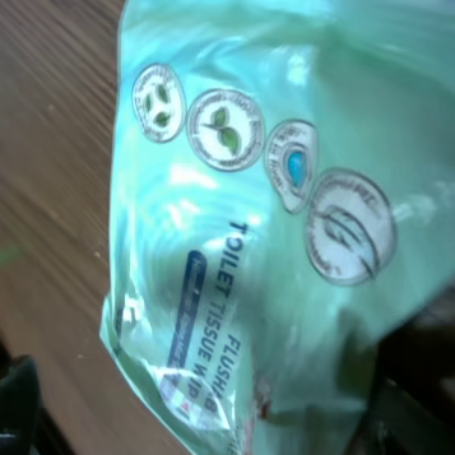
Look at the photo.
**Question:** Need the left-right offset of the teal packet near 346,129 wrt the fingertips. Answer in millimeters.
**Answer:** The lateral offset of the teal packet near 346,129 from the gripper fingertips is 27 mm to the right.

